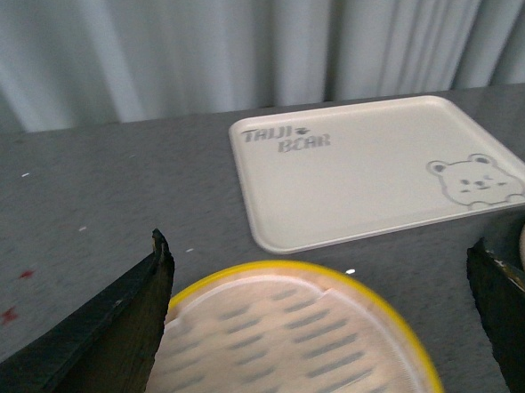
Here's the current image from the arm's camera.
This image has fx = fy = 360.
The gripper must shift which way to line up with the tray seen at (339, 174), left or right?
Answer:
right
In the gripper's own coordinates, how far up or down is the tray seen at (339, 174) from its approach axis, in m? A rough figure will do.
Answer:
0.16 down
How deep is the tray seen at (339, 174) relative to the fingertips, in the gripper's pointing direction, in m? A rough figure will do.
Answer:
0.35
